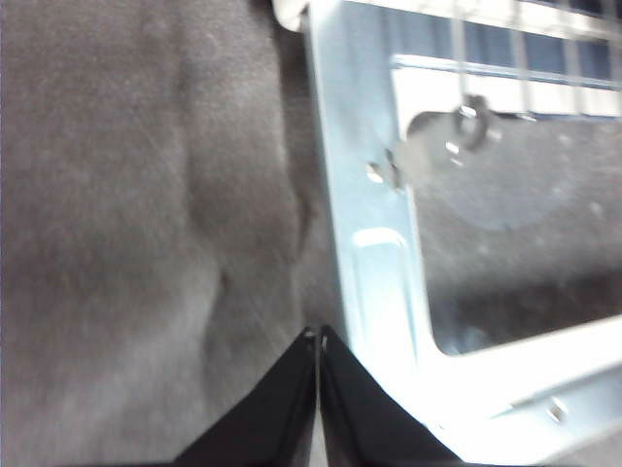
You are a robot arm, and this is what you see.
The range from the camera to the spot at pixel (5, 163) is 0.14 m.
Looking through the camera, the spot at pixel (152, 377) is about 0.15 m away.
Relative to the camera, the dropped door near (374, 263) sits at a depth of 0.14 m.
The distance from the camera to the spot at pixel (436, 295) comes out to 0.20 m.
Of the spot at pixel (540, 164) and the spot at pixel (155, 121), the one in front from the camera's view is the spot at pixel (155, 121).
The camera is separated from the spot at pixel (286, 259) by 0.17 m.
The camera sees the spot at pixel (270, 60) at a depth of 0.18 m.
